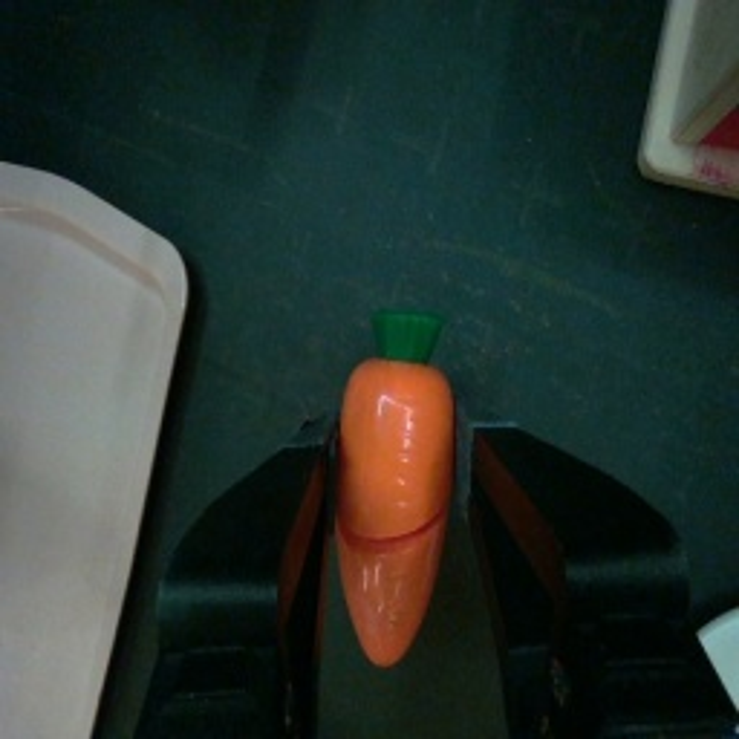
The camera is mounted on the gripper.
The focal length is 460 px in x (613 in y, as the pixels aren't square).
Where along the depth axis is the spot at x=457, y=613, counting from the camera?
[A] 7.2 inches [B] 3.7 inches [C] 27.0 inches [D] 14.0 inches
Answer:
A
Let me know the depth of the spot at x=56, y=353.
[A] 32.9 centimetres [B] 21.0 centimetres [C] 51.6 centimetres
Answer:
B
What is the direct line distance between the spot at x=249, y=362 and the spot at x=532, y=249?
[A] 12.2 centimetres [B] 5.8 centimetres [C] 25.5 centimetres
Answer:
A
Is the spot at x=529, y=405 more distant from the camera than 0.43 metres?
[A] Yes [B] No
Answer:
B
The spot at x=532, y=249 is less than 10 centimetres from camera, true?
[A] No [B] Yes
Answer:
A
